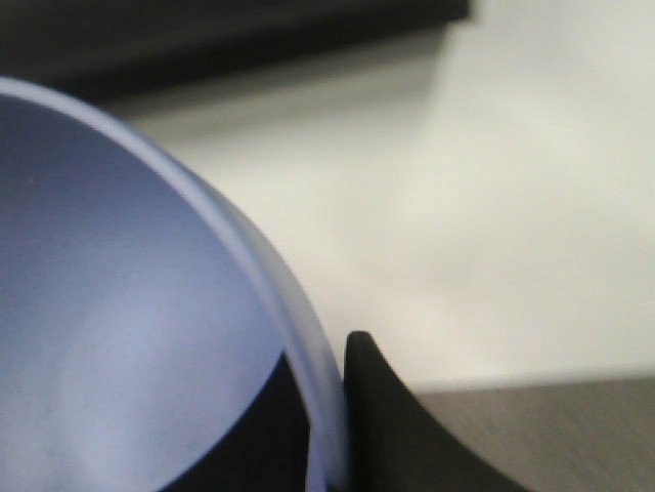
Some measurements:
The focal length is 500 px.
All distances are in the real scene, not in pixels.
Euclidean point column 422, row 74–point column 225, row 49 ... 12.4 centimetres.
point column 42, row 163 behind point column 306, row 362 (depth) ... 2.9 centimetres.
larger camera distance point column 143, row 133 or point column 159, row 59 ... Point column 143, row 133.
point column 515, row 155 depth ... 33.9 centimetres.
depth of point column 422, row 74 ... 30.7 centimetres.
